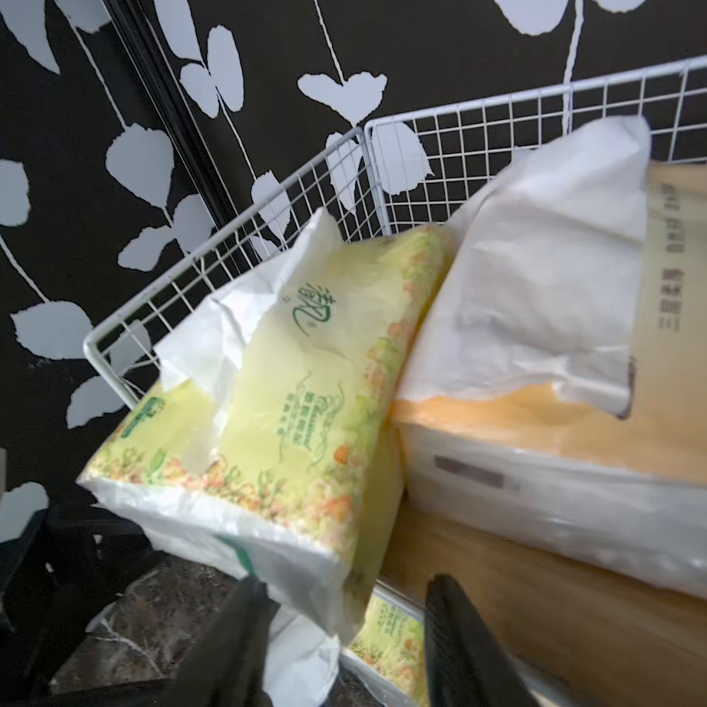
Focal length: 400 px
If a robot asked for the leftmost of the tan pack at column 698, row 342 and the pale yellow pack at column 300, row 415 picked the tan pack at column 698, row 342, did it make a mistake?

Yes.

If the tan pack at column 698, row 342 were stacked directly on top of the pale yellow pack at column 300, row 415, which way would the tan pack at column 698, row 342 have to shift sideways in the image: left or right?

Left.

